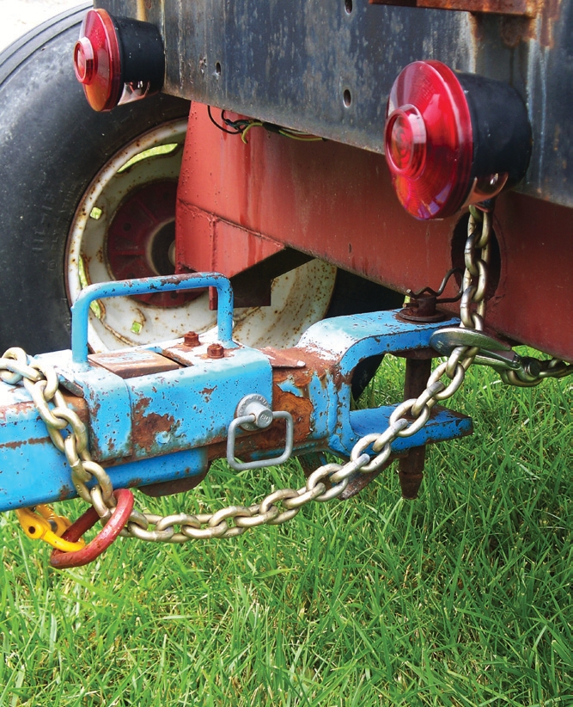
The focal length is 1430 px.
dist the blue painted steel bar located at column 147, row 288 to the round red taillight lens located at column 453, row 138 ... 11.4 inches
the spot at column 67, row 543-the red wheel center located at column 146, row 240 closer to camera ... the spot at column 67, row 543
true distance the wheel rim located at column 154, row 255 to the red wheel center located at column 146, row 240 ... 0.8 inches
how much farther the blue painted steel bar located at column 147, row 288 is than the round red taillight lens located at column 453, row 138 ... 6.2 inches
